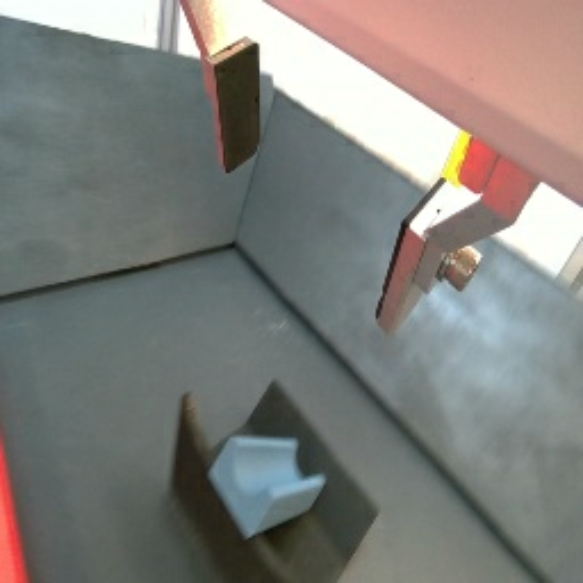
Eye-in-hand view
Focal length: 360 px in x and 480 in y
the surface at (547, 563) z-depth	31.3 cm.
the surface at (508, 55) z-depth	5.8 cm.
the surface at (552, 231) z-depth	46.0 cm.
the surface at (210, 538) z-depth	24.0 cm.
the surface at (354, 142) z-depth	51.9 cm.
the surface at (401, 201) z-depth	46.5 cm.
